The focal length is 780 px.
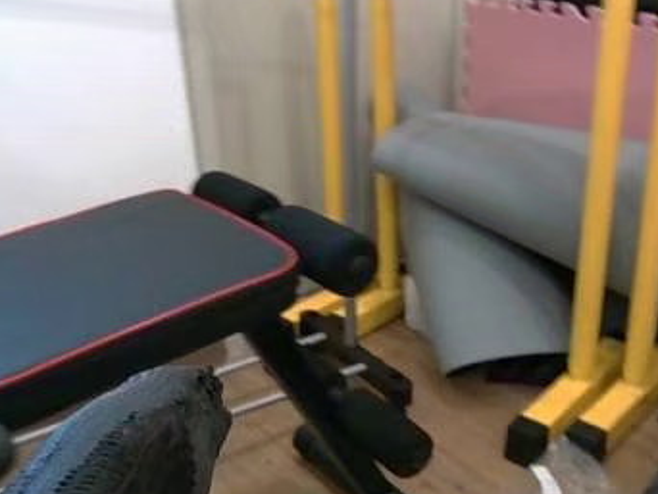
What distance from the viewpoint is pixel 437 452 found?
115.9 cm

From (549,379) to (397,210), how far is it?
0.405 meters

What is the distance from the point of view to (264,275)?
676 millimetres

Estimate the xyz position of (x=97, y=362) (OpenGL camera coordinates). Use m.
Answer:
(-0.168, -0.085, -0.582)

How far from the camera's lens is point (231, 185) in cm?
86.2

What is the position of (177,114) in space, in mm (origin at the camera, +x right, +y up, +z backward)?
(-234, 207, -1246)

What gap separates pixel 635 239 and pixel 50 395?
2.860 ft

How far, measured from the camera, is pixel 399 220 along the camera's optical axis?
4.720 ft

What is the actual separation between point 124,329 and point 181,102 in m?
0.716

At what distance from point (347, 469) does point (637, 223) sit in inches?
21.98

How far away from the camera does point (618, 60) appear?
99.7cm

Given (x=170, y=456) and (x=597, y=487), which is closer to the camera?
(x=170, y=456)

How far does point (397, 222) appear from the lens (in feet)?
4.746

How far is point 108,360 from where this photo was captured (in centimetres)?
58.7

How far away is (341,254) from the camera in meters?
0.735

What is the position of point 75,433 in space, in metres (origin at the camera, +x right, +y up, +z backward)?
(-0.024, -0.018, -0.076)

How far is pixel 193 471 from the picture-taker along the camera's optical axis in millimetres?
91

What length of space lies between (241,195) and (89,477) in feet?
2.568

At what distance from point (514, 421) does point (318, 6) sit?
74.4cm
